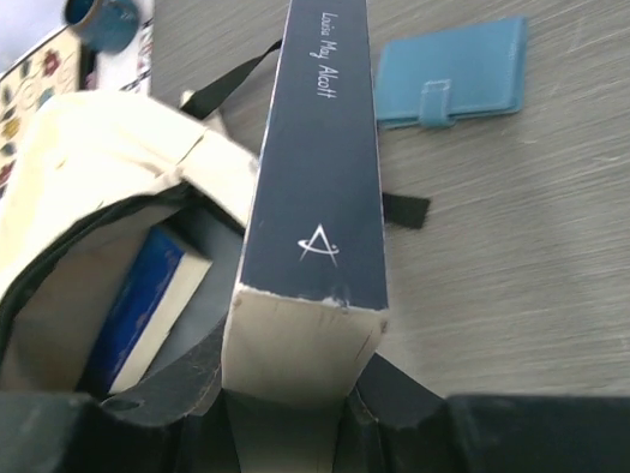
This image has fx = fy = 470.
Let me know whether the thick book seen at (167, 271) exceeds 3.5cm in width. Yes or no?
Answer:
Yes.
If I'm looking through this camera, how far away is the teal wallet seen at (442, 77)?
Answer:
34.2cm.
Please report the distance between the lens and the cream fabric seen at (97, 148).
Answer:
I'd estimate 47.2cm.
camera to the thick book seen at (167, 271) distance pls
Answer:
Depth: 41.8cm.
